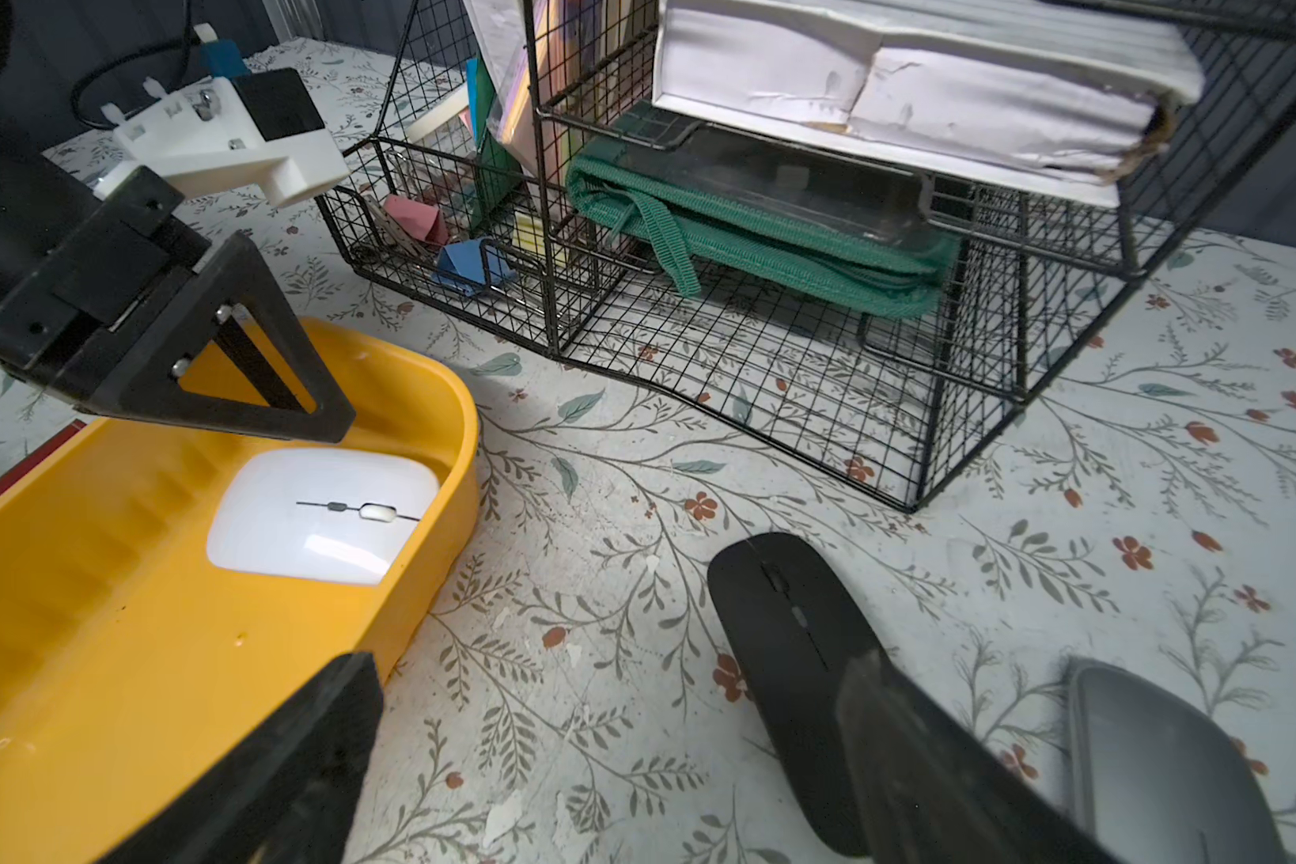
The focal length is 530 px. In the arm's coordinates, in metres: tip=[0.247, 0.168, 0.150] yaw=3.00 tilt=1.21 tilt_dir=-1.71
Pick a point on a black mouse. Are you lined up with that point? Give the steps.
Black mouse: pixel (774, 612)
Going straight down, the gripper lands at: (619, 799)
Offset right in the picture ≈ 0.066 m
Offset up in the picture ≈ 0.059 m
Picture right, in the arm's axes = (cos(yaw), sin(yaw)) = (cos(3.00), sin(3.00)) = (-0.990, 0.141)
Picture up, in the arm's axes = (-sin(yaw), cos(yaw)) = (-0.141, -0.990)
Move = offset right × picture right + offset up × picture up = 0.066 × (-0.990, 0.141) + 0.059 × (-0.141, -0.990) = (-0.074, -0.049) m
Goal = tip + move = (0.247, 0.168) + (-0.074, -0.049) = (0.173, 0.119) m
Length of the move = √((-0.074)² + (-0.049)²) = 0.089 m
Lined up (within 0.02 m)? 0.089 ≥ 0.02, so no
